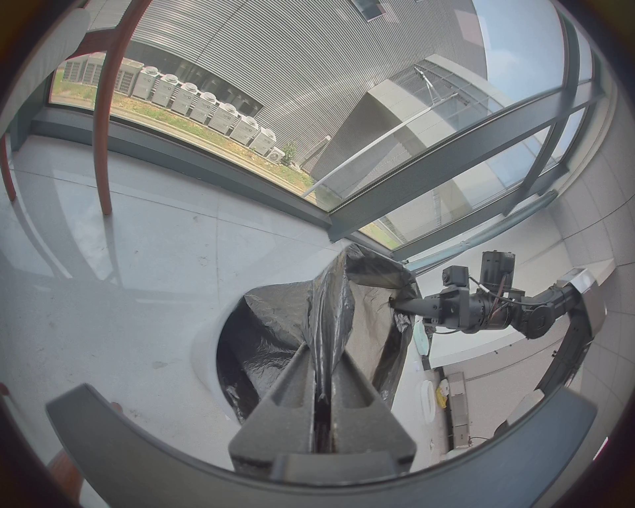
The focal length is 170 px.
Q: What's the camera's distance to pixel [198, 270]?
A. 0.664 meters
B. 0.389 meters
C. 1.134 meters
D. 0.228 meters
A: B
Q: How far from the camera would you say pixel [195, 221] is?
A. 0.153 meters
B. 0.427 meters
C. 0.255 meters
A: B
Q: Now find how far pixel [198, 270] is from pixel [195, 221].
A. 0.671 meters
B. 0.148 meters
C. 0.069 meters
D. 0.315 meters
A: B
